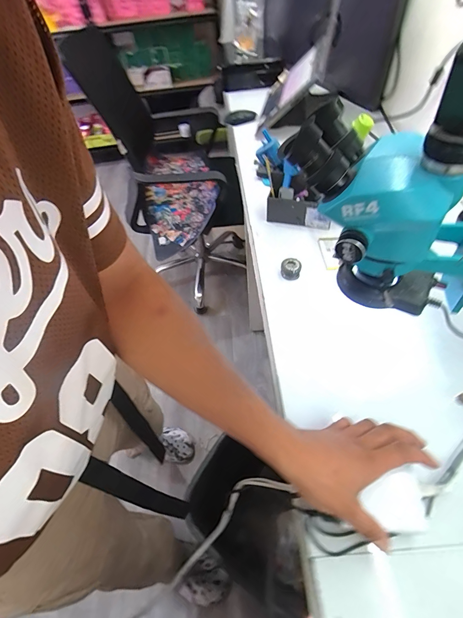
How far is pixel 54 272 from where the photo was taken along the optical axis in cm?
20.1

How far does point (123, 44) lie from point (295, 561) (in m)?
2.515

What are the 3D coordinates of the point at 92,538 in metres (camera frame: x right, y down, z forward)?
(-0.202, 0.333, 0.458)

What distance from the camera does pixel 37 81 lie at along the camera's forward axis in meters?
0.178

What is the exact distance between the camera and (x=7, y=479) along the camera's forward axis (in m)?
0.202

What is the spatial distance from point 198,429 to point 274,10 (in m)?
1.496

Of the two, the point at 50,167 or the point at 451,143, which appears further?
the point at 451,143

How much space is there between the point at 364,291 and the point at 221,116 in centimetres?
143.9

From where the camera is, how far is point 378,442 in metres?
0.349

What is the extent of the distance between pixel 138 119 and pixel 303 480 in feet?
4.702

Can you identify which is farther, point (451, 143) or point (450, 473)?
point (450, 473)

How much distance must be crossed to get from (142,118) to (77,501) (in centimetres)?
135.6

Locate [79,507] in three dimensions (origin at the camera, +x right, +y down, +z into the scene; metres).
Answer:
(-0.211, 0.275, 0.437)

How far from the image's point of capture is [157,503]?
524 millimetres

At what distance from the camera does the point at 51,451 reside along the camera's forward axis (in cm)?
23.9

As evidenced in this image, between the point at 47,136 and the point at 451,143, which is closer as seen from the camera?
the point at 47,136

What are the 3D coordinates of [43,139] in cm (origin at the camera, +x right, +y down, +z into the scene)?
(-11.5, -10.4, 19.3)

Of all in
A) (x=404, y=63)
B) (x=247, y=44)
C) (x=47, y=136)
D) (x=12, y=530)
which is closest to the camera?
(x=47, y=136)

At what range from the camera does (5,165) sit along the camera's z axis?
16.2 centimetres

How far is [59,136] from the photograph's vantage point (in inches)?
7.71

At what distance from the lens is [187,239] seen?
1116mm

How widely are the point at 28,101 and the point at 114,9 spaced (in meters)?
2.091

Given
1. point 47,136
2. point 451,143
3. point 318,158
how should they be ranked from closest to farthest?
point 47,136 → point 451,143 → point 318,158
